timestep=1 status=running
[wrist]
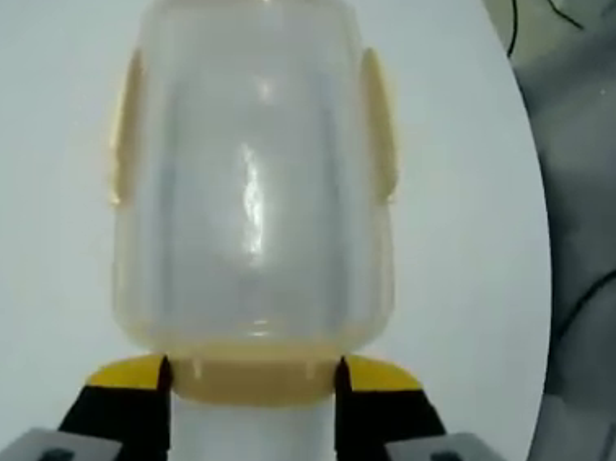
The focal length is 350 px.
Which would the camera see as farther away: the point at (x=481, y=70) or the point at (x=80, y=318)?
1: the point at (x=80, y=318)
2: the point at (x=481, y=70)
2
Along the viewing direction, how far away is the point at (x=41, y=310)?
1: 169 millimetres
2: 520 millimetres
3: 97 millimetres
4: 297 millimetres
1
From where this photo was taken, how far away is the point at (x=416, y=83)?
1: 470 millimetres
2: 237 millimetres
2
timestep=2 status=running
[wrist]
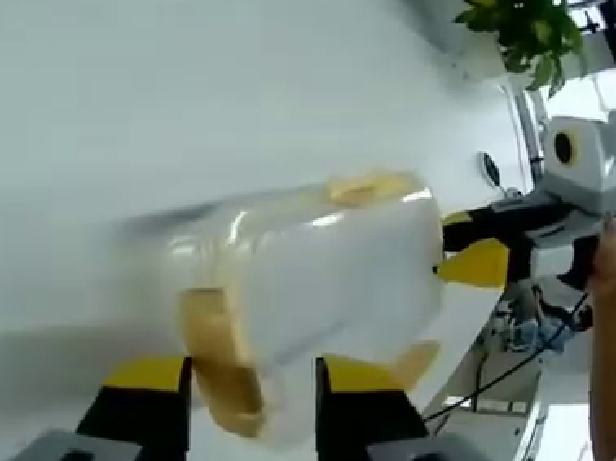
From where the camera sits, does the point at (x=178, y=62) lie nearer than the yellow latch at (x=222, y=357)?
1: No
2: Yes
1
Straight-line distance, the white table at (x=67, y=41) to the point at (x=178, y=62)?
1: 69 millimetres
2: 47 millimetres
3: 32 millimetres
1
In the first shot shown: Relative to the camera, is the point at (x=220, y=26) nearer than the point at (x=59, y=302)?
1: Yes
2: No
2
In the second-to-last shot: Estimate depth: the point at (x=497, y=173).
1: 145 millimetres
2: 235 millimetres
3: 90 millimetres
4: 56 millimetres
2
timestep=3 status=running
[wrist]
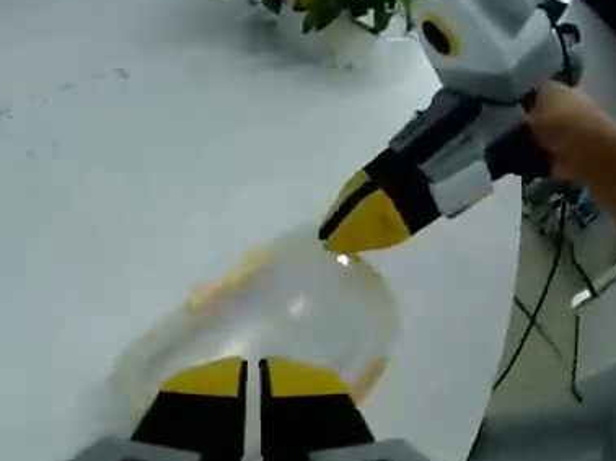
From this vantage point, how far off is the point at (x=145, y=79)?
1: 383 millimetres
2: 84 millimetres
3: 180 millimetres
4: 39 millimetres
1
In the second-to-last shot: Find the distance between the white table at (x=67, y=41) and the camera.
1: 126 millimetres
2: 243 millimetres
1
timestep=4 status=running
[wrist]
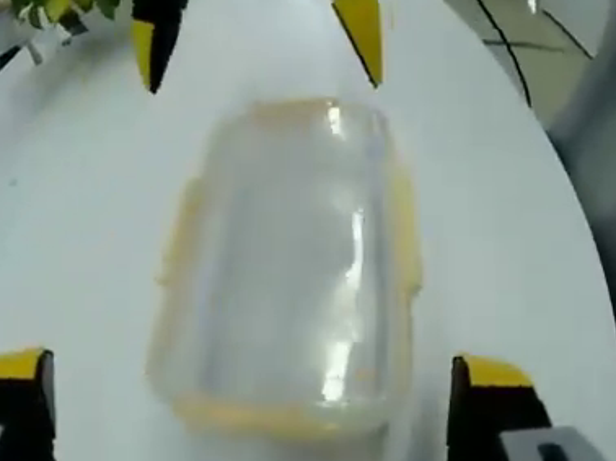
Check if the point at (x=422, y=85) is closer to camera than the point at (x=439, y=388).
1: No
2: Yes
1
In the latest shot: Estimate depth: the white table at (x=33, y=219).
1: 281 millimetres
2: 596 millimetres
1
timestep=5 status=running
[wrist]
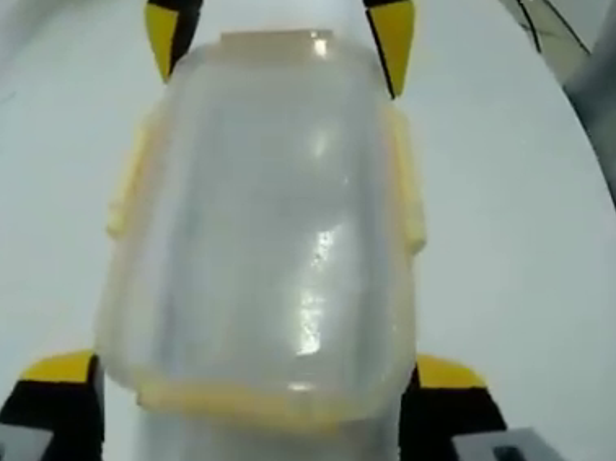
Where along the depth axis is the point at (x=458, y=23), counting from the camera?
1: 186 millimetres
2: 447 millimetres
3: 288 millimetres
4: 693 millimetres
3
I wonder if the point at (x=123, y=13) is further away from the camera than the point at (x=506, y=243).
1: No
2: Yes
2
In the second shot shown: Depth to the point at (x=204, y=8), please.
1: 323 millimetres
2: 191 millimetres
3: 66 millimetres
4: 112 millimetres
2
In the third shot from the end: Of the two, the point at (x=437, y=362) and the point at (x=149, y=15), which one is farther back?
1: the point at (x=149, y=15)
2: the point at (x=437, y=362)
1
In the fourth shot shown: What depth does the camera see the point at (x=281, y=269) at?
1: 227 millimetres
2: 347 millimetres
1
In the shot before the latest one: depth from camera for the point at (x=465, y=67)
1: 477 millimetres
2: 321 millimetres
2
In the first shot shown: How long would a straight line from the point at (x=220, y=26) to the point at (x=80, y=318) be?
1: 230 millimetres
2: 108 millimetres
1
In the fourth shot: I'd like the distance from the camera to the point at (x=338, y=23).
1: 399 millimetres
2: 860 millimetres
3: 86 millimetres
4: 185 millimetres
1
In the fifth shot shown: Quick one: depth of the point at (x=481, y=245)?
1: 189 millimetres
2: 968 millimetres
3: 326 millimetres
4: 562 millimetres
1
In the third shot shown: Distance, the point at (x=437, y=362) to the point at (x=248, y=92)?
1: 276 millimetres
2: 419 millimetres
2
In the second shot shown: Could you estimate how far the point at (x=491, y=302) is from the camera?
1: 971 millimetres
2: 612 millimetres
2
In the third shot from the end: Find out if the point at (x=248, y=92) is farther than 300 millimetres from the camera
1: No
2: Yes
2
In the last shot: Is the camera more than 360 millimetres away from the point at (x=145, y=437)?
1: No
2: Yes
1
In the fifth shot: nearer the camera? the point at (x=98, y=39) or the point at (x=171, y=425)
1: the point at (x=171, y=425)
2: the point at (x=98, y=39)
1
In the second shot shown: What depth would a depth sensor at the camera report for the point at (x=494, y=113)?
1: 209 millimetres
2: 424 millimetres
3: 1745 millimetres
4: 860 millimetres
4
